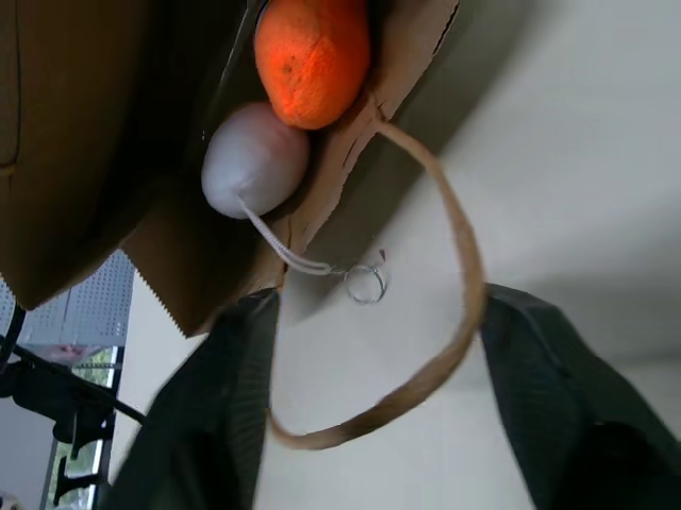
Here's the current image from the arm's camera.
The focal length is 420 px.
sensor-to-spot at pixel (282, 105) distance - 16.2 centimeters
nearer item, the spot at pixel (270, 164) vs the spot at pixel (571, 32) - the spot at pixel (571, 32)
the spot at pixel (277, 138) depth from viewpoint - 17.3 centimeters
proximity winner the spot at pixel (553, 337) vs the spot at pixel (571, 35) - the spot at pixel (553, 337)
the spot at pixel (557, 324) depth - 7.3 centimeters
